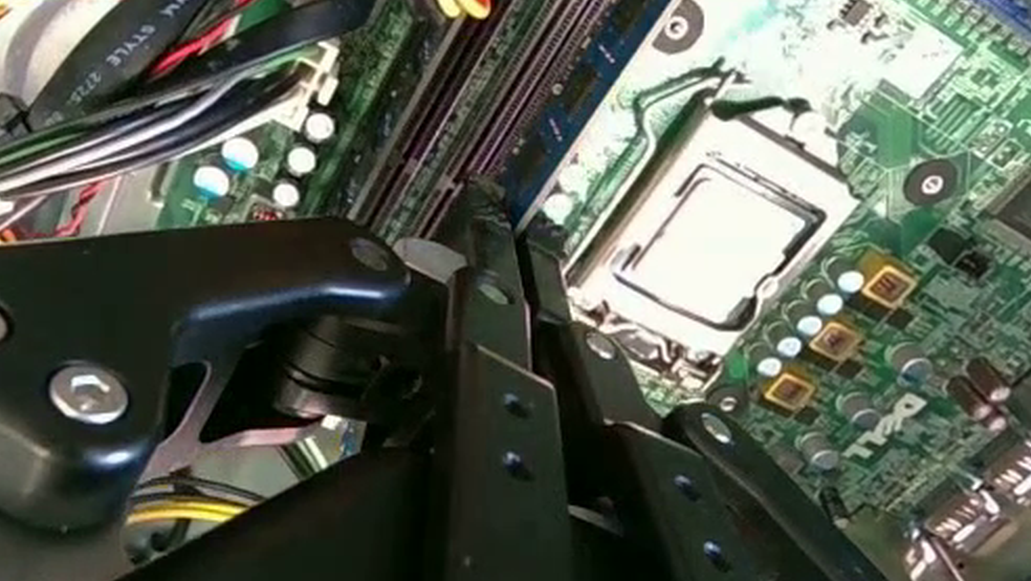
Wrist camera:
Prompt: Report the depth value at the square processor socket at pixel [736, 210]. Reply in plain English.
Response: Seen from the camera, the square processor socket at pixel [736, 210] lies at a depth of 190 millimeters.

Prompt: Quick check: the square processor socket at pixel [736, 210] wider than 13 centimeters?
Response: no

